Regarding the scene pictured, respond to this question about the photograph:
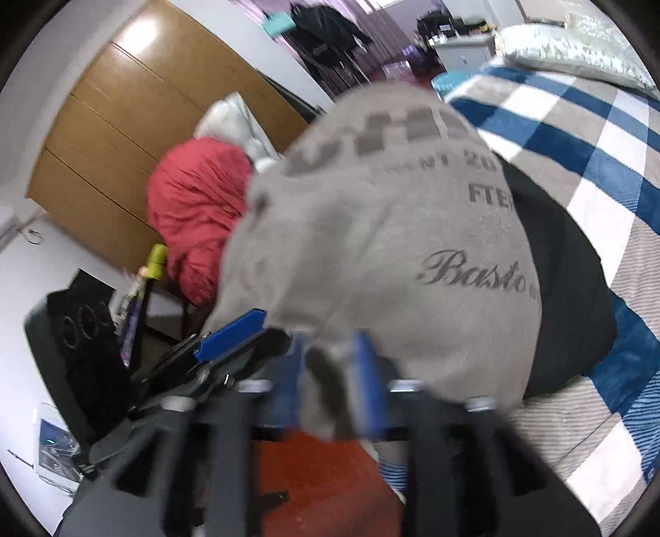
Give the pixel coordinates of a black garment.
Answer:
(565, 264)

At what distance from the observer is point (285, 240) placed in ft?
0.50

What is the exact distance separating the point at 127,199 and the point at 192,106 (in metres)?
0.77

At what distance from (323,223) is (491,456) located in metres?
0.13

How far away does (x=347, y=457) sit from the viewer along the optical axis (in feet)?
2.50

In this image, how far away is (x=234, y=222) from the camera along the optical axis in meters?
0.84

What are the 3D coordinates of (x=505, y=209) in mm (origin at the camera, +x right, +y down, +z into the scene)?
(84, -32, 96)

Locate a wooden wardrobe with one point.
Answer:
[124, 136]

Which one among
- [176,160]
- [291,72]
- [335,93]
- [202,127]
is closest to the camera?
[176,160]

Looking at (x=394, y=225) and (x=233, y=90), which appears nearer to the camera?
(x=394, y=225)

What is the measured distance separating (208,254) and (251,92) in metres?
1.26

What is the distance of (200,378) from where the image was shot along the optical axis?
10.5 centimetres

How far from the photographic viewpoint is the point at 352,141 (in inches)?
6.54

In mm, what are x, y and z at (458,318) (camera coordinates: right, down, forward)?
(49, 16, 87)

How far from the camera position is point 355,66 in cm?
179.8

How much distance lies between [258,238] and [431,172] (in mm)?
128

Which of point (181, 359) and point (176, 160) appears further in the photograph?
point (176, 160)

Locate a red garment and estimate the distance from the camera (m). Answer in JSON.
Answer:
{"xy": [197, 206], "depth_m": 0.802}

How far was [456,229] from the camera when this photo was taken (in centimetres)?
9.9

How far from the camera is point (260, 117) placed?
1451 mm
